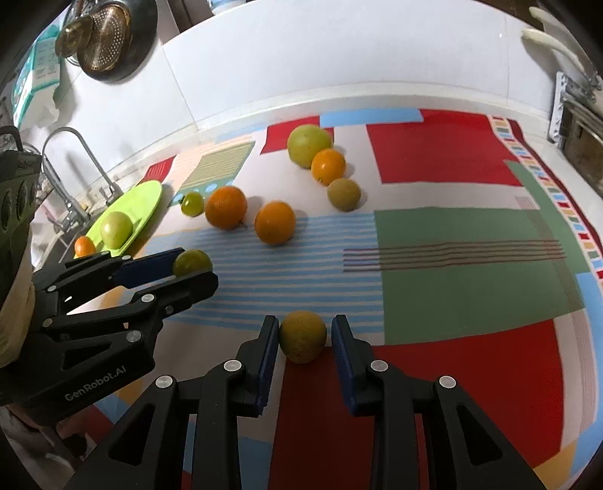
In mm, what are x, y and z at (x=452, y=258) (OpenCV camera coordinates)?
(104, -1, 141)

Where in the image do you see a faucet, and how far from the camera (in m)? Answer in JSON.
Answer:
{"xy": [115, 189], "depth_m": 0.375}

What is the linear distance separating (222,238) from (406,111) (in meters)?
0.322

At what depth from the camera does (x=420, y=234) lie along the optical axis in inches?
6.30

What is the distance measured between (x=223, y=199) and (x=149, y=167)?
0.382m

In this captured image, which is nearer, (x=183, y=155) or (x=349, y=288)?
(x=349, y=288)

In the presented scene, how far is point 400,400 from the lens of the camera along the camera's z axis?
0.058 m

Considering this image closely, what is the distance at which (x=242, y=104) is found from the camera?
13.04 inches

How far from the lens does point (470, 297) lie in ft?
0.396

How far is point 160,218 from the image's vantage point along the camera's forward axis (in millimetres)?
268

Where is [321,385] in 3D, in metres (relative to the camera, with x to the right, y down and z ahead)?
(0.009, 0.068, 0.114)

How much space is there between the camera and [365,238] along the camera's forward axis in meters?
0.169

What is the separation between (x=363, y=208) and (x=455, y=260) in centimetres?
8.7

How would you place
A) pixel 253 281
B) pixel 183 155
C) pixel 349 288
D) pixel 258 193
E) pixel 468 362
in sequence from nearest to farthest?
pixel 468 362, pixel 349 288, pixel 253 281, pixel 258 193, pixel 183 155

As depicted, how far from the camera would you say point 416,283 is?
137 mm

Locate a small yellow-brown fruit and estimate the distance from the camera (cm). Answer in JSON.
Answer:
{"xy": [302, 336], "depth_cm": 11.0}

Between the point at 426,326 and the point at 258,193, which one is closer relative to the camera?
the point at 426,326

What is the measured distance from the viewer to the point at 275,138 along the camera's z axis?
32.0 centimetres

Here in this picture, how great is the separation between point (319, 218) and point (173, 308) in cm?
13.3
